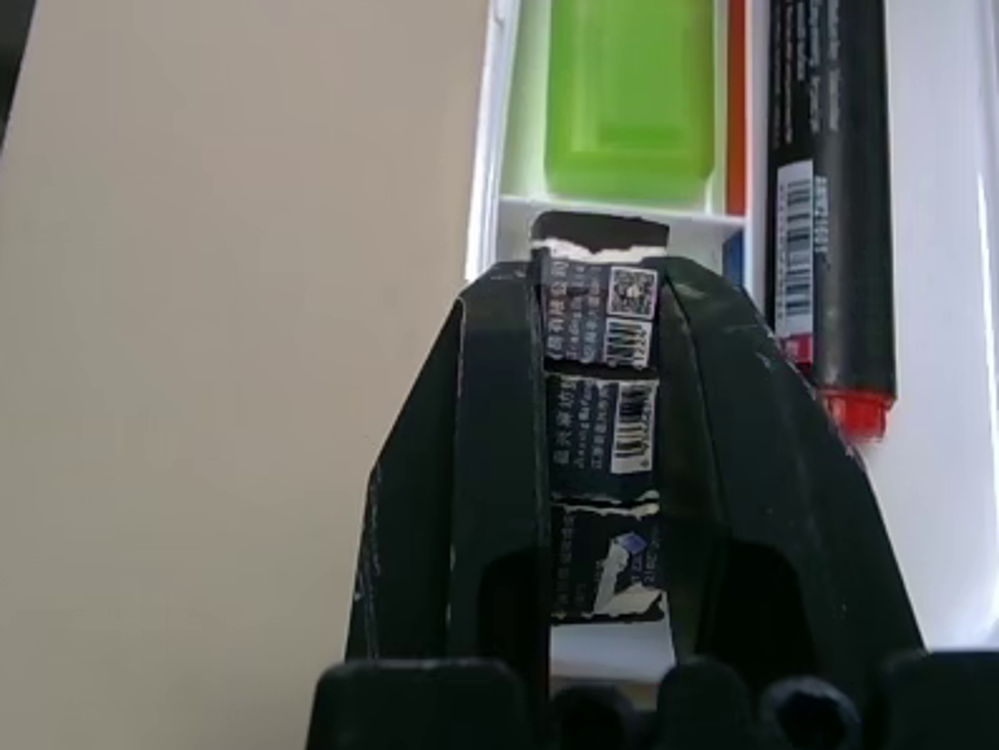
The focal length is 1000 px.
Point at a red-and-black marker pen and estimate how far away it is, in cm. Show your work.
Location: (829, 245)
Opposite edges: (770, 77), (883, 74)
Apparent size = √((883 - 770)² + (77 - 74)²) = 113 px
Actual size ≈ 1.7 cm
Depth = focal length × actual size / apparent size = 1000 × 1.7 / 113 = 15.0 cm
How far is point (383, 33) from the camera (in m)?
0.161
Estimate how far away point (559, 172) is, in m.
0.147
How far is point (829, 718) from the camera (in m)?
0.062
